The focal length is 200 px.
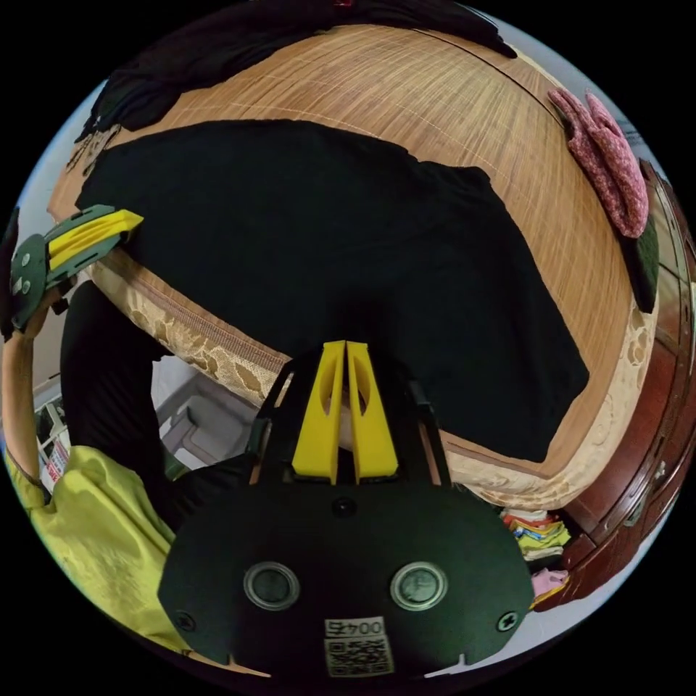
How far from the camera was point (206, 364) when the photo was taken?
20.5 cm
